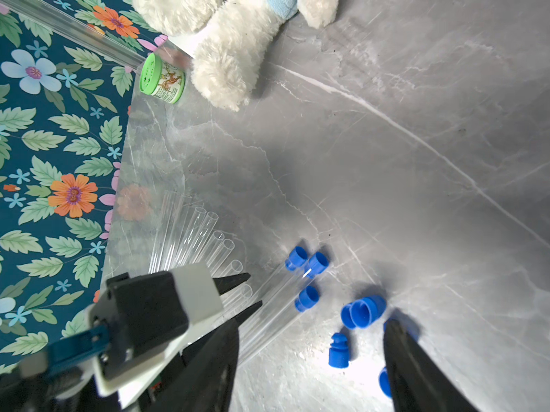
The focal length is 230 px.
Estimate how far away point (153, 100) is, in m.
0.534
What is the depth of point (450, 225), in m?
0.154
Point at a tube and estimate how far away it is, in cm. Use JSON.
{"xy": [223, 249], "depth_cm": 29.6}
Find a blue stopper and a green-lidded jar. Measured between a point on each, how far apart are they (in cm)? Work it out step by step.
Blue stopper: pixel (338, 358), depth ≈ 17.3 cm
Green-lidded jar: pixel (161, 78), depth ≈ 40.7 cm
Gap in the image plane ≈ 41.8 cm
Depth gap = 40.7 - 17.3 = 23.4 cm
Distance = √(gap in the image plane² + depth gap²) = √(41.8² + 23.4²) = 47.9 cm
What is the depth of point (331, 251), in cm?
20.4
